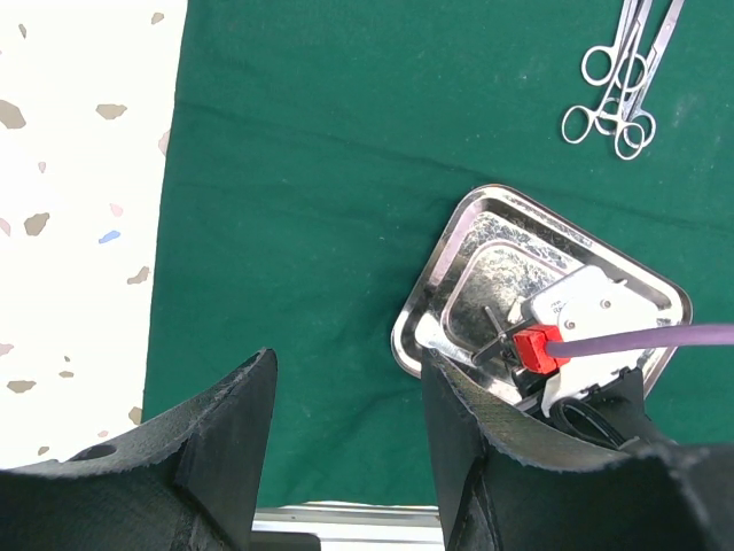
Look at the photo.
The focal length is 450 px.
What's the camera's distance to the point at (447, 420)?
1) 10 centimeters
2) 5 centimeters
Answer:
1
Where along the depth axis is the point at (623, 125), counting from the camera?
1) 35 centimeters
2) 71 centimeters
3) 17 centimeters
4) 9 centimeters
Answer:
1
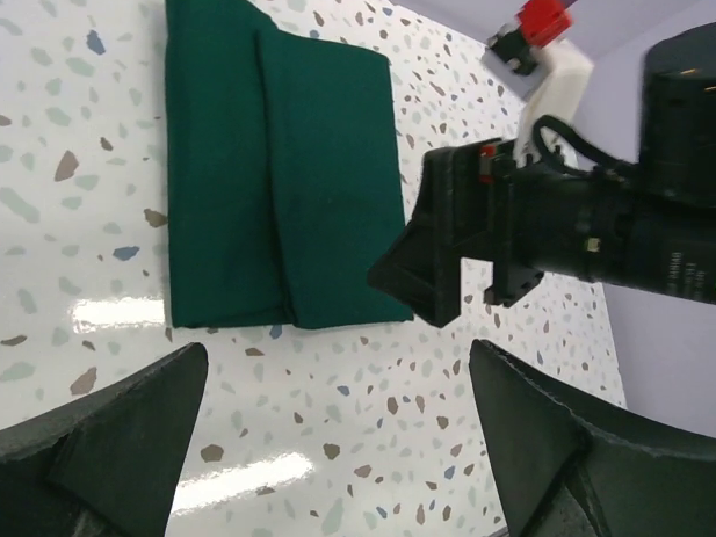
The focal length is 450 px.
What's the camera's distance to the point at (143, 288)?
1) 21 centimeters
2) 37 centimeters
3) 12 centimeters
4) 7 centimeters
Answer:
2
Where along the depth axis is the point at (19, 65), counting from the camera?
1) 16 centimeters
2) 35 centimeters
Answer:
2
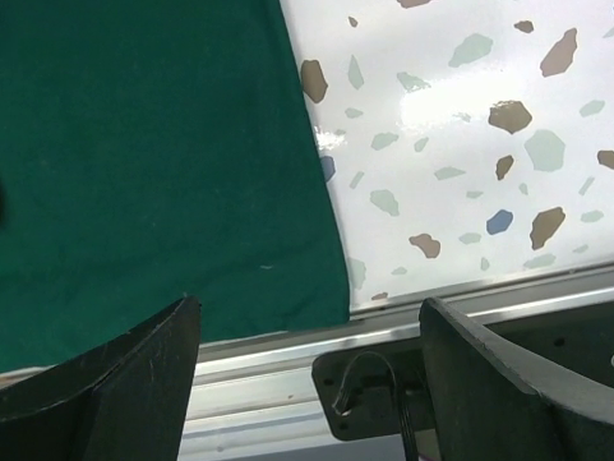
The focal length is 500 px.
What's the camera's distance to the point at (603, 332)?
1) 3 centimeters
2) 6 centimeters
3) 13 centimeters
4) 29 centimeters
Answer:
4
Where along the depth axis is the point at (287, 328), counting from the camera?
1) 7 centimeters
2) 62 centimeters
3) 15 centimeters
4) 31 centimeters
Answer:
4
